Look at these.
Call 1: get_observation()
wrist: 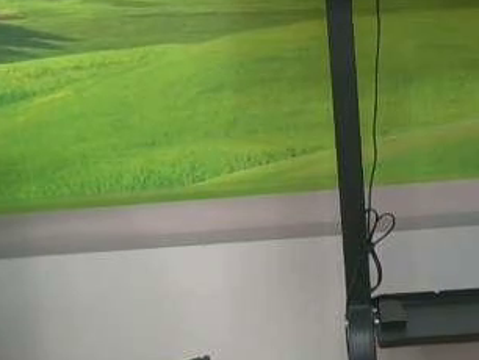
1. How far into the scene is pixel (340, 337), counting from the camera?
112.2 centimetres
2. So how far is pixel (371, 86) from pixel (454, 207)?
26.5 centimetres
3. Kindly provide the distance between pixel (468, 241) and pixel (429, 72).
31.4 centimetres
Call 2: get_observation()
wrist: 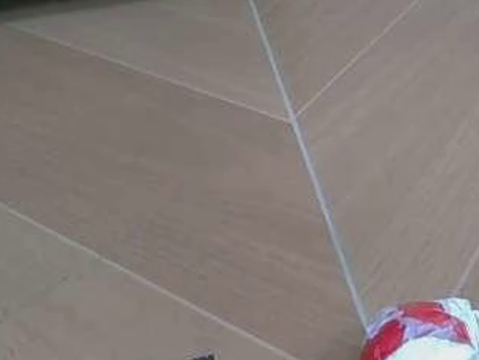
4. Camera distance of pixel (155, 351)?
27.5 centimetres
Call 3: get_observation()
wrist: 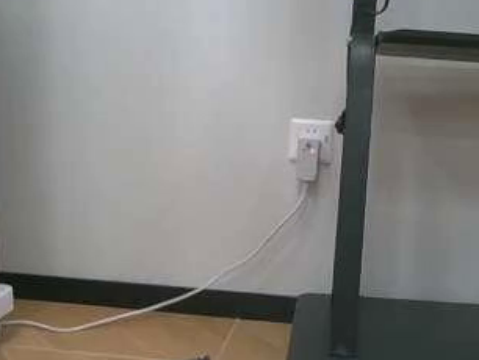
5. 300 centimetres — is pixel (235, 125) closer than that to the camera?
yes
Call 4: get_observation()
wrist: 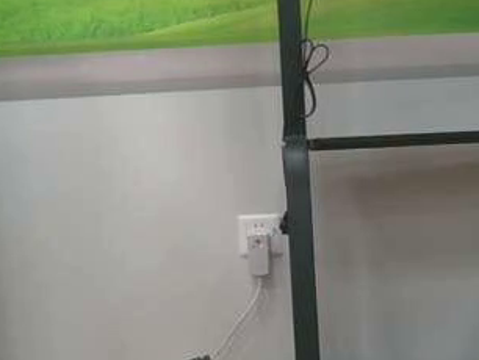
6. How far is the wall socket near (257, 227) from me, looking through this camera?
127.2 centimetres
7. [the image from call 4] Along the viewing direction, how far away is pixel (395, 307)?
125.6 centimetres
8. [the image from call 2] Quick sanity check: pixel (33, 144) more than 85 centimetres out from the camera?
no
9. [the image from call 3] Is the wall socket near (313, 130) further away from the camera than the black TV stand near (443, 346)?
yes
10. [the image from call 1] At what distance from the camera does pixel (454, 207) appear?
107.4 centimetres
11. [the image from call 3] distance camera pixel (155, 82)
130.0 centimetres
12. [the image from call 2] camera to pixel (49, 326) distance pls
29.4 centimetres
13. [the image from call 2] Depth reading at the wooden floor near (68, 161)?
38.5 centimetres
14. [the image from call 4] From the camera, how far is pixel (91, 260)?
132.8 centimetres
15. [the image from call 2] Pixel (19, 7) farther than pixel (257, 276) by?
24.6 centimetres
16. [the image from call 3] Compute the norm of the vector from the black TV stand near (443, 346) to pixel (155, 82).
76.6 centimetres
